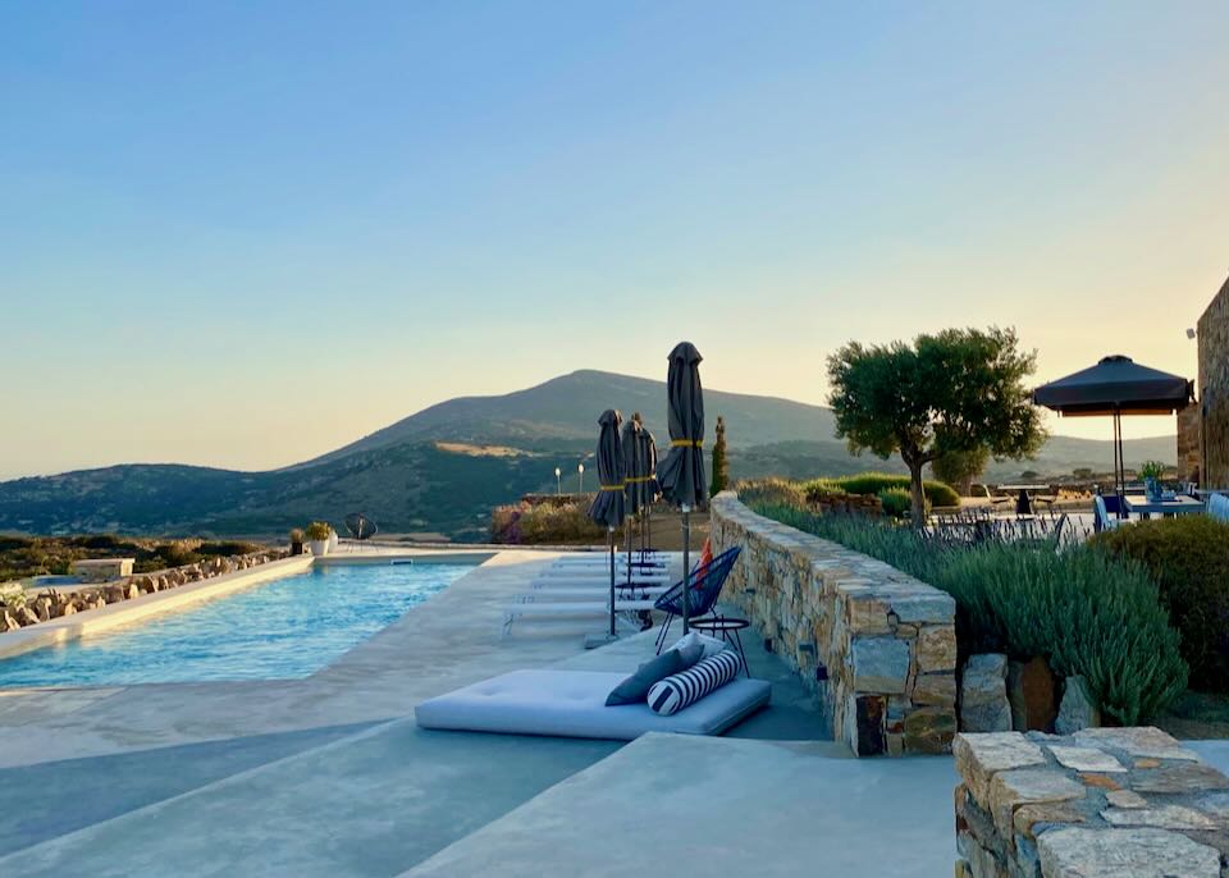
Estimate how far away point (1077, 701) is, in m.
4.805
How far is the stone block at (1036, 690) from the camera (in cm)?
496.5
